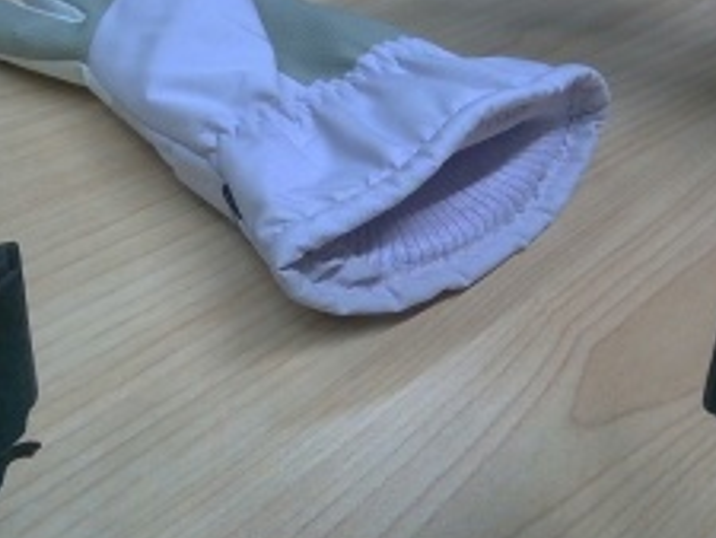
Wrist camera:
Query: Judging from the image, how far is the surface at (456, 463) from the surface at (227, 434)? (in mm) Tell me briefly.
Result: Roughly 48 mm.
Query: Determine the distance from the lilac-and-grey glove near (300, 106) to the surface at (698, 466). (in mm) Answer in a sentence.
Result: That's roughly 127 mm.
